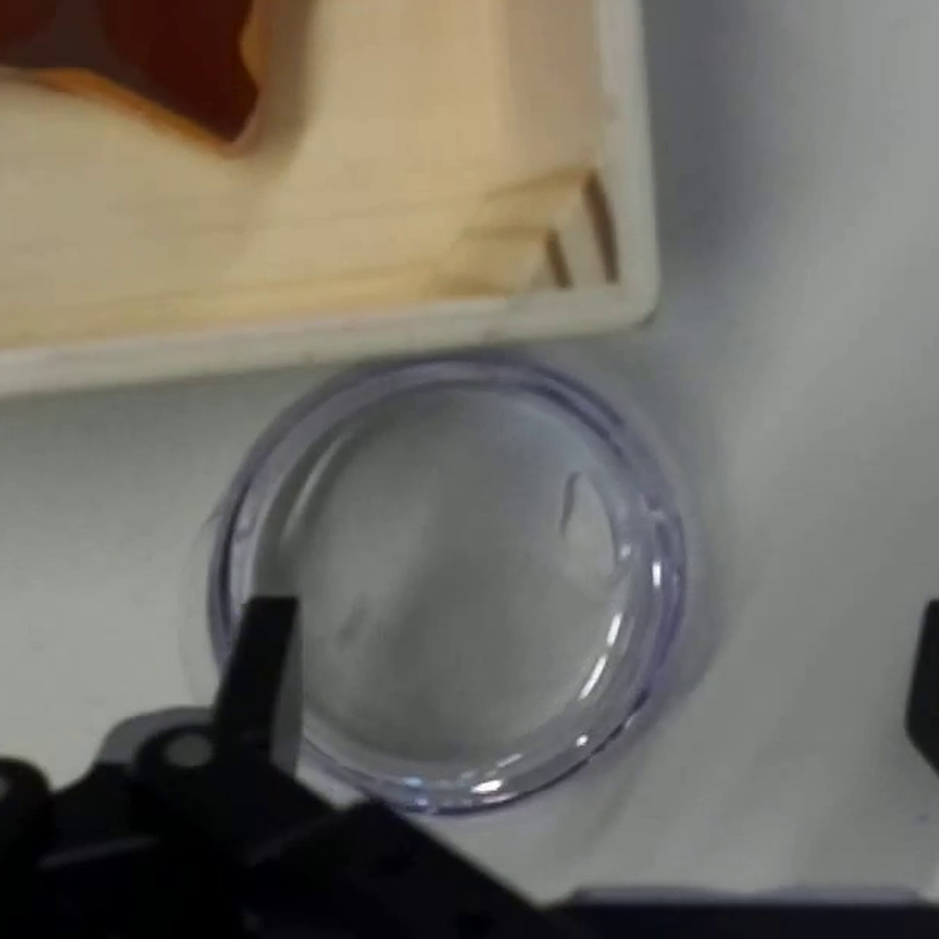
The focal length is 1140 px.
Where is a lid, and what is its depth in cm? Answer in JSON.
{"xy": [453, 506], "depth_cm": 18.9}
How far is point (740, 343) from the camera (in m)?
0.190
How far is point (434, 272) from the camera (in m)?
0.179
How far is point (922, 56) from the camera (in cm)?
18.5
